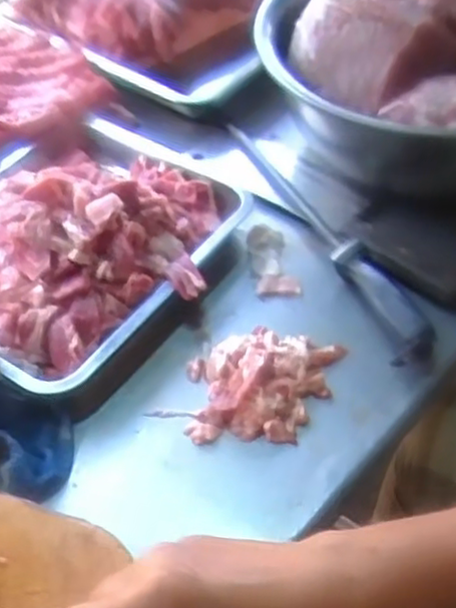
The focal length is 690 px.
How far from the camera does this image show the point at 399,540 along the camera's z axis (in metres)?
0.326

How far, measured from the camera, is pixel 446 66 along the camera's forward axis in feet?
2.477

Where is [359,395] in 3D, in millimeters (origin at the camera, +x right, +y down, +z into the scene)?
(114, 80, 592)

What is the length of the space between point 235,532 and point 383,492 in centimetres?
21.8

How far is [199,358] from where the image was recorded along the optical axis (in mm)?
617

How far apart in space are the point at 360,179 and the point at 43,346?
14.25 inches

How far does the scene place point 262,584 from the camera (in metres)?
0.295

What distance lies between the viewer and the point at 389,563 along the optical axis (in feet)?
1.018

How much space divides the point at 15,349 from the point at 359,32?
1.487 feet

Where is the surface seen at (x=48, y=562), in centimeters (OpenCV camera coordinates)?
(-10.4, 15.0, 39.0)

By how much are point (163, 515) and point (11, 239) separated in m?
0.276

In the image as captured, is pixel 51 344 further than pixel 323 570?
Yes

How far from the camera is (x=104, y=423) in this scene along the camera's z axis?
0.575m

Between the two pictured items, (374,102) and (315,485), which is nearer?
(315,485)

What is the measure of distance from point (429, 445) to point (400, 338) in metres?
0.100

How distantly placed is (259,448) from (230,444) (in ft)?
0.079

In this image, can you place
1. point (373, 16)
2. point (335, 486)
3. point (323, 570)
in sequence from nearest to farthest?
point (323, 570)
point (335, 486)
point (373, 16)

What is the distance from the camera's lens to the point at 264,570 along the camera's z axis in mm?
306

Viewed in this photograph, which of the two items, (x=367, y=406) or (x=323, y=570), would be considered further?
(x=367, y=406)

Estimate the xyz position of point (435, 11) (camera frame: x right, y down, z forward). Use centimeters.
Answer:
(20.9, -28.9, 73.8)

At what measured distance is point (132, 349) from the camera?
0.625 m

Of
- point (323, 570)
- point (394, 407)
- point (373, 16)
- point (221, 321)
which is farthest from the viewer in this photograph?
point (373, 16)

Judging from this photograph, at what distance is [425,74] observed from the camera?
29.22 inches
